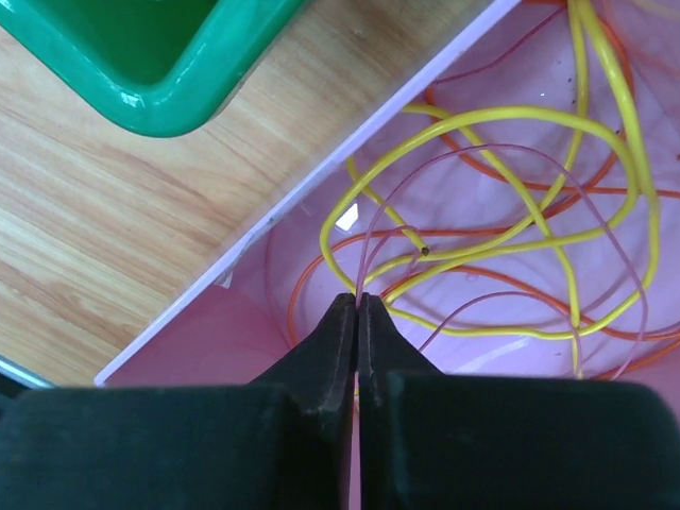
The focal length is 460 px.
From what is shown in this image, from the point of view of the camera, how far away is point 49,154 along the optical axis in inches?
7.33

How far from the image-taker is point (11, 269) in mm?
225

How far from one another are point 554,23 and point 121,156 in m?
0.158

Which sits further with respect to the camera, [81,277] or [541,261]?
[81,277]

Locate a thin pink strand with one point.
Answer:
(362,271)

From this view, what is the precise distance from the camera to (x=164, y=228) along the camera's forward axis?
0.194 meters

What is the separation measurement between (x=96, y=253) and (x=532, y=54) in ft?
0.633

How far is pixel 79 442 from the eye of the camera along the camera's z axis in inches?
1.28

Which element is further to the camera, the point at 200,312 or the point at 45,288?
the point at 45,288

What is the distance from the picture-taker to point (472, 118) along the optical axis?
0.133 metres

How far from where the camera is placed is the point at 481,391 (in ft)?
0.110

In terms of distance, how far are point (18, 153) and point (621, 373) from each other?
25.9 centimetres

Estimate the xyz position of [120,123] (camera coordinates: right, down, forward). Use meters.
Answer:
(-0.048, -0.029, 0.102)

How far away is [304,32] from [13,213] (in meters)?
0.157

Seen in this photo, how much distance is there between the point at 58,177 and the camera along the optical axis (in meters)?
0.191

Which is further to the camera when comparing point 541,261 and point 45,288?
point 45,288

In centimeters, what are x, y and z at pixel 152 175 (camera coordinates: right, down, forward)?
(-7.4, -3.1, 18.2)

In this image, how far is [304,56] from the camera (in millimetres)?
147
